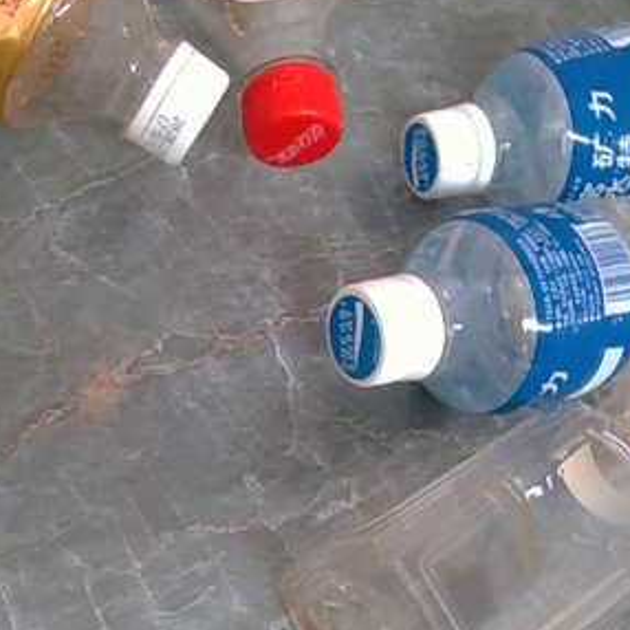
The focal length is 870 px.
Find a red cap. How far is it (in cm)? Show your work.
Pixel: (291, 102)
Edges: (294, 62), (294, 166)
Size in the image = 166 − 62 = 104 px
Real size ≈ 3.0 cm
Distance from the camera = focal length × real size ÷ size in the image = 870 × 3.0 ÷ 104 = 25.1 cm
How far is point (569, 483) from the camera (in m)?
0.233
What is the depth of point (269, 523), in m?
0.254
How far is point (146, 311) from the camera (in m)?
0.257
